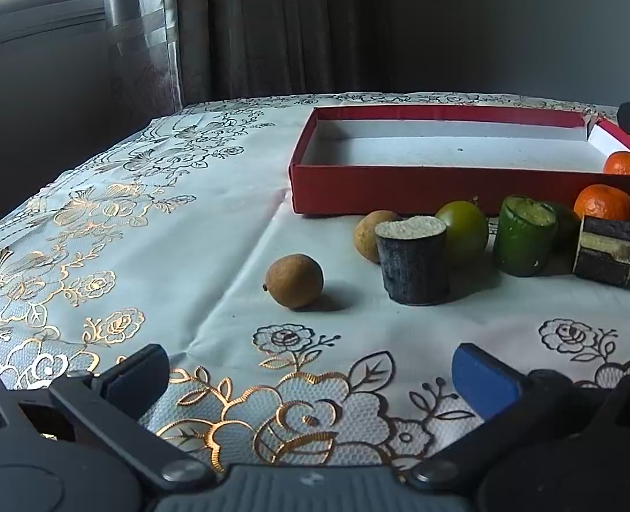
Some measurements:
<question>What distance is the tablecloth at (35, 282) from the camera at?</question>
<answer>I'd estimate 229 mm.</answer>
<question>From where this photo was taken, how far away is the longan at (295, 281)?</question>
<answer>193 mm or so.</answer>
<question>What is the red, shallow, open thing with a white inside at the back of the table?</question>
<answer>It looks like an open cardboard box or box lid.</answer>
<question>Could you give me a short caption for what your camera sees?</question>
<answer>Fruit and cut vegetable pieces sit near a shallow box on a table with a floral cloth.</answer>
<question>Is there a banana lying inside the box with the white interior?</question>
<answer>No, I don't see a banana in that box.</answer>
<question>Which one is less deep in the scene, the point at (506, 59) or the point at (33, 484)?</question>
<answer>The point at (33, 484) is nearer.</answer>
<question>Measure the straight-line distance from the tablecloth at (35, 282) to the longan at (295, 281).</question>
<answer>Estimated: 170 mm.</answer>
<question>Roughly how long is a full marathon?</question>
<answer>About 42 kilometres</answer>
